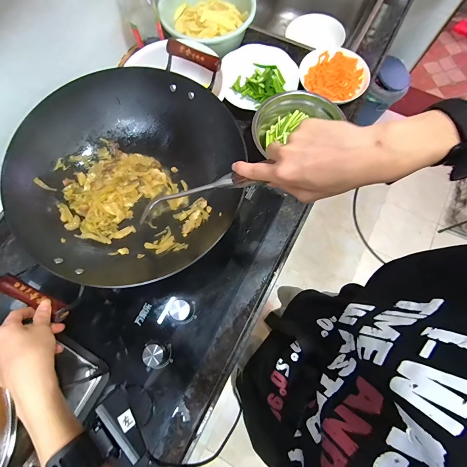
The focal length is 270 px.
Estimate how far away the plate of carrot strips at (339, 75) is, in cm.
71.0
